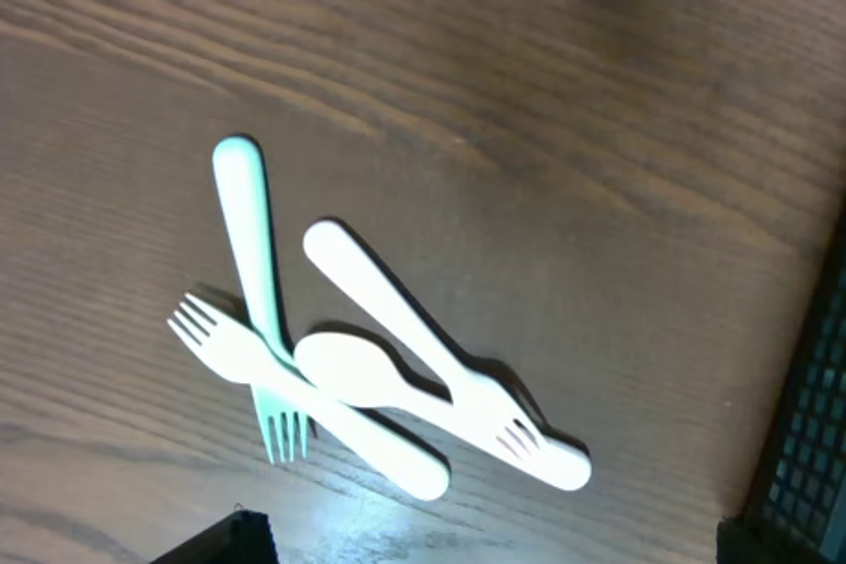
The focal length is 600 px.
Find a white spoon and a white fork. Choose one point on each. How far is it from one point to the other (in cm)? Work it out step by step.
White spoon: at (343, 362), depth ≈ 29.6 cm
White fork: at (229, 347), depth ≈ 28.7 cm
Offset across the image ≈ 5.4 cm
Depth offset = 29.6 - 28.7 = 0.9 cm
Distance = √(offset across the image² + depth offset²) = √(5.4² + 0.9²) = 5.5 cm
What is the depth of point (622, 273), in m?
0.31
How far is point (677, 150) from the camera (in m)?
0.30
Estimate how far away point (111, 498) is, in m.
0.31
